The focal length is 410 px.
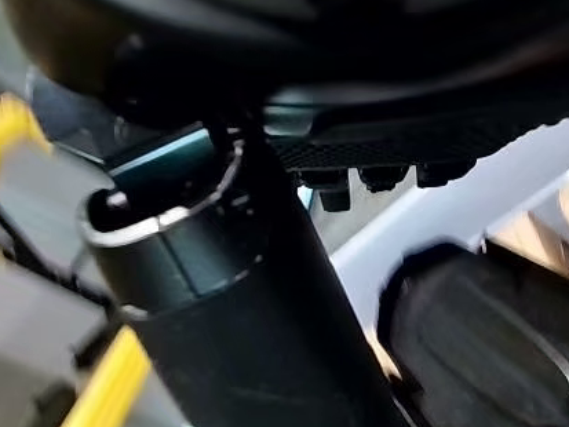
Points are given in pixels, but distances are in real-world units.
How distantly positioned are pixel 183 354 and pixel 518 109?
0.221 feet

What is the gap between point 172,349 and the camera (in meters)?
0.070

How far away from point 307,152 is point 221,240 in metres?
0.027

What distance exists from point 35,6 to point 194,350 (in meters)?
0.051

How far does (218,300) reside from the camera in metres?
0.066

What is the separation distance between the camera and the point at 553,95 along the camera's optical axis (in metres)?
0.061

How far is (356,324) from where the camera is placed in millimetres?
80

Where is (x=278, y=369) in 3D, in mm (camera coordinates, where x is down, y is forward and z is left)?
(27, 69, 1)

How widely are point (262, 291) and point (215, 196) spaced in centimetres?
1.7

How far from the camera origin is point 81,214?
7.2 cm

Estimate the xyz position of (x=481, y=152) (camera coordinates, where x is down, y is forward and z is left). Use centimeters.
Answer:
(-1.2, 8.0, -3.9)

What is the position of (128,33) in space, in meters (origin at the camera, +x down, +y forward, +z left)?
(-0.022, 0.057, 0.019)

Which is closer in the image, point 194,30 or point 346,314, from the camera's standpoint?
point 194,30

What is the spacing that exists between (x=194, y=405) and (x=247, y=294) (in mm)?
24

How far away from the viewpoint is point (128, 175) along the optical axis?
2.72 inches

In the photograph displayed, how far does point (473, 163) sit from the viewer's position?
0.102 metres

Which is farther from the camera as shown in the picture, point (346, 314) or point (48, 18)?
point (346, 314)

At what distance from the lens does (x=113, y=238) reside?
6.5cm

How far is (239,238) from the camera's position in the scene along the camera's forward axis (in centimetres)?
6.5

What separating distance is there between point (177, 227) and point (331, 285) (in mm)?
30
